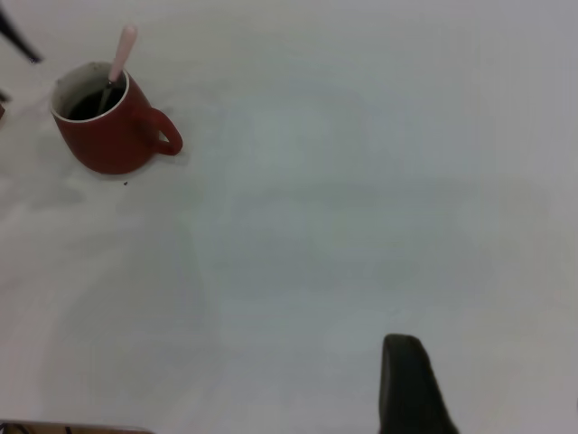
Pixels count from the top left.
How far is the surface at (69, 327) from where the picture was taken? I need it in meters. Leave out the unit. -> 0.506
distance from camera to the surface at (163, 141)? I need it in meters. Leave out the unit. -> 0.586
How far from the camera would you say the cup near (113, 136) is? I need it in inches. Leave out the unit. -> 21.3
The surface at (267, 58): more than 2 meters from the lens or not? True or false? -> False.
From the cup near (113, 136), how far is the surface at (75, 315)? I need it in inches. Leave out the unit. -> 6.9
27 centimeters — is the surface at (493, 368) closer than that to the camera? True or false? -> False.
